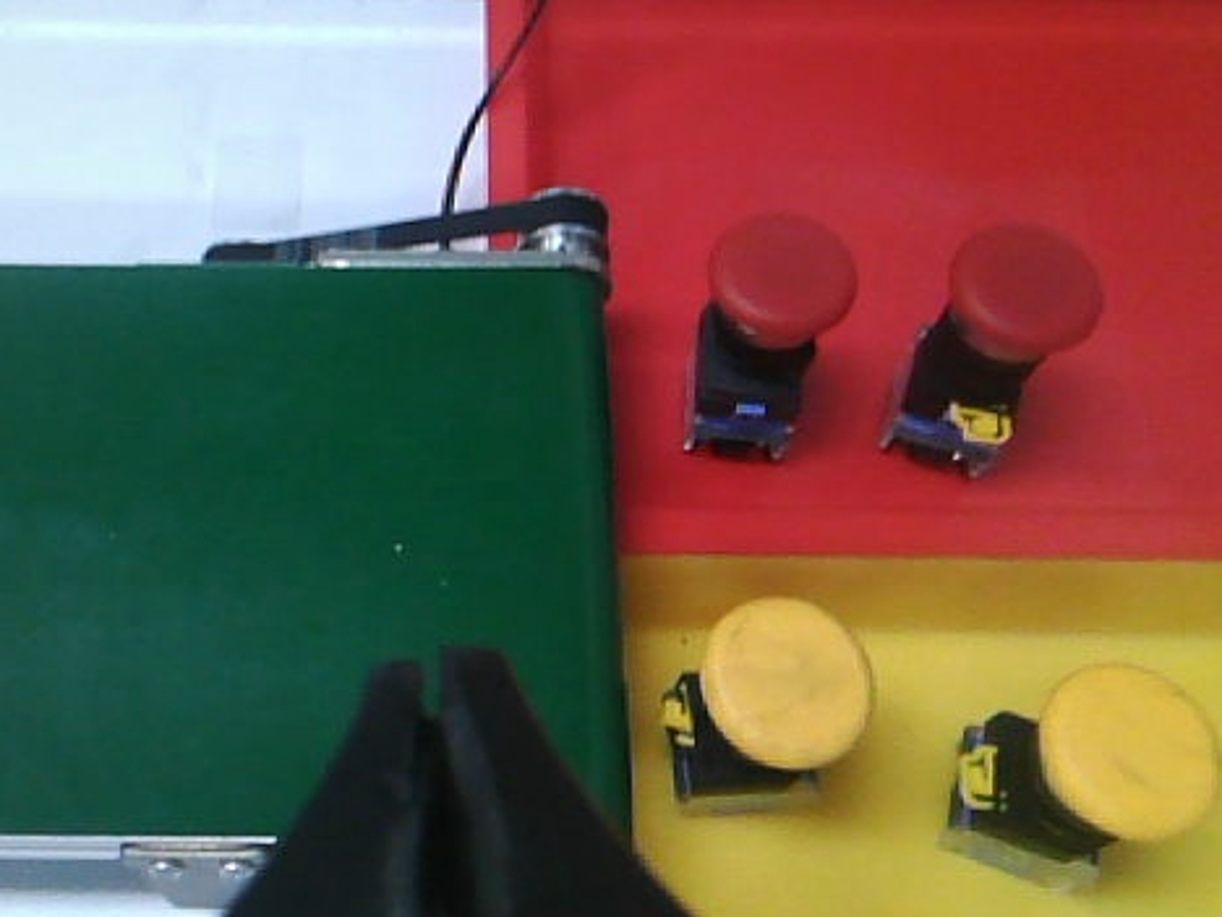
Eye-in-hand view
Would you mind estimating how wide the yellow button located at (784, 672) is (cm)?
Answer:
about 3.6 cm
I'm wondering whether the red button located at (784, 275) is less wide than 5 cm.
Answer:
yep
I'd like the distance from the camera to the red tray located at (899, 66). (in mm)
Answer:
about 470 mm
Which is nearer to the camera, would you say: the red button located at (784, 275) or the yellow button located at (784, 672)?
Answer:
the yellow button
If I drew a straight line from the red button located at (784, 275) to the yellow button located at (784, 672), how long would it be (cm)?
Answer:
about 10.5 cm
